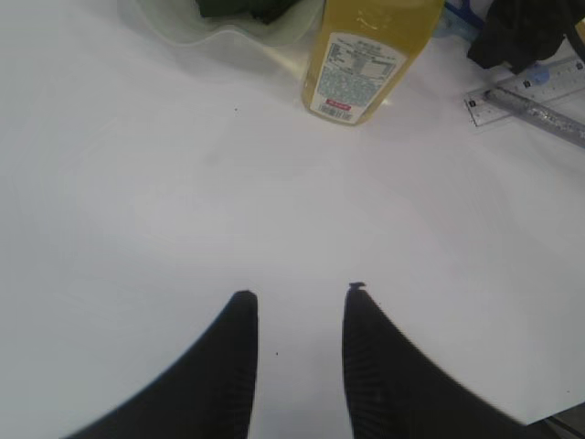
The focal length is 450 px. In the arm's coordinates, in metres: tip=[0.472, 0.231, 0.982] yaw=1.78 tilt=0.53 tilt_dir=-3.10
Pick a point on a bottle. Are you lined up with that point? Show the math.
Bottle: at (370, 40)
Going straight down, the gripper lands at: (268, 290)
Offset right in the picture ≈ 0.045 m
Offset up in the picture ≈ 0.133 m
Picture right, in the arm's axes = (cos(yaw), sin(yaw)) = (cos(1.78), sin(1.78)) = (-0.208, 0.978)
Picture up, in the arm's axes = (-sin(yaw), cos(yaw)) = (-0.978, -0.208)
Move = offset right × picture right + offset up × picture up = 0.045 × (-0.208, 0.978) + 0.133 × (-0.978, -0.208) = (-0.139, 0.016) m
New position = tip + move = (0.472, 0.231) + (-0.139, 0.016) = (0.333, 0.247) m
Length of the move = √((-0.139)² + 0.016²) = 0.140 m
Lined up (within 0.02 m)? 0.140 ≥ 0.02, so no
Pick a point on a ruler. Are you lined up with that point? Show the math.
Ruler: at (543, 84)
Going straight down, the gripper lands at: (268, 290)
Offset right in the picture ≈ 0.224 m
Offset up in the picture ≈ 0.171 m
Picture right, in the arm's axes = (cos(yaw), sin(yaw)) = (cos(1.78), sin(1.78)) = (-0.208, 0.978)
Picture up, in the arm's axes = (-sin(yaw), cos(yaw)) = (-0.978, -0.208)
Move = offset right × picture right + offset up × picture up = 0.224 × (-0.208, 0.978) + 0.171 × (-0.978, -0.208) = (-0.214, 0.184) m
New position = tip + move = (0.472, 0.231) + (-0.214, 0.184) = (0.258, 0.415) m
Length of the move = √((-0.214)² + 0.184²) = 0.282 m
Lined up (within 0.02 m)? 0.282 ≥ 0.02, so no
